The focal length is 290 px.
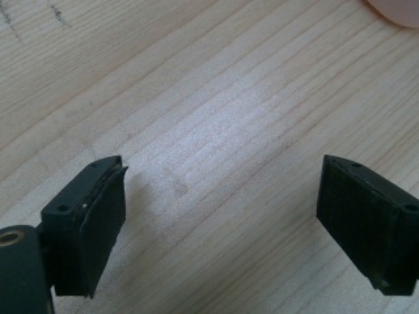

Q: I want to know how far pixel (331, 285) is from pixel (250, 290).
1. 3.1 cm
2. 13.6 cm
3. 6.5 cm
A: 1
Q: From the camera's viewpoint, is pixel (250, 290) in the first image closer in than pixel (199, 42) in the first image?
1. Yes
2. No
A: 1
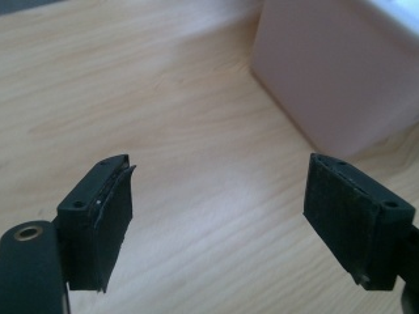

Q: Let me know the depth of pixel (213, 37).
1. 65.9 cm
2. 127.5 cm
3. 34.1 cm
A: 3
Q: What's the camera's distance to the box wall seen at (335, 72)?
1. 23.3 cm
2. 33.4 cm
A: 1
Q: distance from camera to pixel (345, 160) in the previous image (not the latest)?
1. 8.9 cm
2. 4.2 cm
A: 1
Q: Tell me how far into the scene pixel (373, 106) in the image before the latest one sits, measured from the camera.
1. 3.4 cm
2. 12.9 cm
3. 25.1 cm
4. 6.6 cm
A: 2
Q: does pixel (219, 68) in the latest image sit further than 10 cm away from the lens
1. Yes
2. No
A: 1
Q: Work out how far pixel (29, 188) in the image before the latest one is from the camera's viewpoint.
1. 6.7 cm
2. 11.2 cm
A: 2
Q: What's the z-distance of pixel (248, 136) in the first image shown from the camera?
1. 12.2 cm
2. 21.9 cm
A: 1
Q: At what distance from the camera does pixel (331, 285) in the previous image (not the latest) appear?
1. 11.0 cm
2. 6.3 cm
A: 1
